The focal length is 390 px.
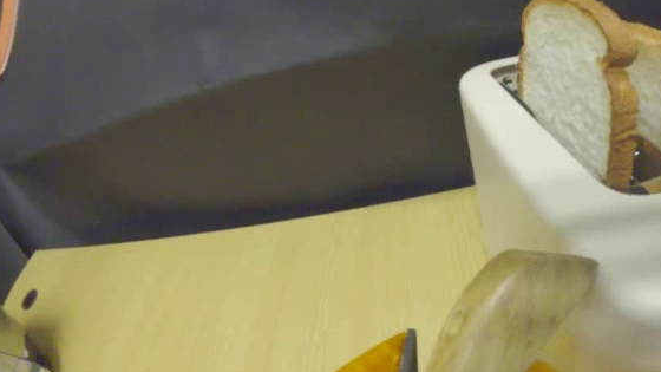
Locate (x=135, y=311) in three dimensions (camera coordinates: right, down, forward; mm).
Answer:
(-210, 138, 343)

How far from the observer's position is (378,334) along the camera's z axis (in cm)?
23.4

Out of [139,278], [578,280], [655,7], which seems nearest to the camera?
[578,280]

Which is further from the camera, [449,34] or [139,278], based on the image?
[139,278]

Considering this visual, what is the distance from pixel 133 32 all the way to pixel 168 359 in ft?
1.064

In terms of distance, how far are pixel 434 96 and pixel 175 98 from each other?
0.785 ft

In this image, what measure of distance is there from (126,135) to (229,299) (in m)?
0.233

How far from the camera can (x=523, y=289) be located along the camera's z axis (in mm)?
73

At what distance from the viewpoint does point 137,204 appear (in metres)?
0.462

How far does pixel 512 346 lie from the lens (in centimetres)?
7.2

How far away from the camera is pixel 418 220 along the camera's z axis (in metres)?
0.317

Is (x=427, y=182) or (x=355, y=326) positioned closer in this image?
(x=355, y=326)

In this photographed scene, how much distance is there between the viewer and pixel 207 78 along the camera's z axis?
324mm

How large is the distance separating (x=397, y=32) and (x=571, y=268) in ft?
0.793

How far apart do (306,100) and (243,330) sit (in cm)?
21.2

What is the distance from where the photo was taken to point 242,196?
1.347ft

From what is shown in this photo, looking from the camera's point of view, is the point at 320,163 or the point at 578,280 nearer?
the point at 578,280

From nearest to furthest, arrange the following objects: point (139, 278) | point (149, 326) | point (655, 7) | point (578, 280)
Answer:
point (578, 280) → point (655, 7) → point (149, 326) → point (139, 278)

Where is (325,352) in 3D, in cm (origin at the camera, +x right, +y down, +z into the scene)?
(-0.9, 12.2, 23.5)

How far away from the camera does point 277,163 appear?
371 millimetres

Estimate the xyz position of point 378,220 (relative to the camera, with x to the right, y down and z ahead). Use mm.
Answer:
(41, 33, 337)

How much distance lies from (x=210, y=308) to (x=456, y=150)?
26.5 cm

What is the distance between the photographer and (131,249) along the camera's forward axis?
1.472ft
